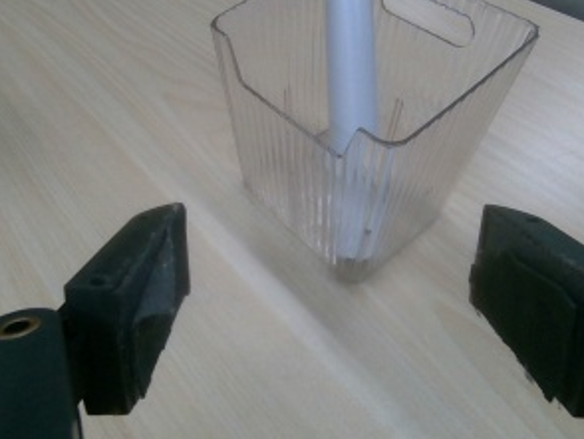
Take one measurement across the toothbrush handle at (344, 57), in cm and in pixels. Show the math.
Actual size ≈ 2.2 cm
Edge pixels: (328, 58), (374, 57)
Apparent size = √((374 - 328)² + (58 - 57)²) = 46 px
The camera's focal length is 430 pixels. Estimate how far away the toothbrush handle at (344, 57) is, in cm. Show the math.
Depth = focal length × actual size / apparent size = 430 × 2.2 / 46 = 20.6 cm
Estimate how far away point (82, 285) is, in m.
0.066
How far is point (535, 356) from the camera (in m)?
0.078
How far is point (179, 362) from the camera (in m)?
0.202
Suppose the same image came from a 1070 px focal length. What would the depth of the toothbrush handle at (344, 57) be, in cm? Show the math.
Depth = focal length × actual size / apparent size = 1070 × 2.2 / 46 = 51.2 cm
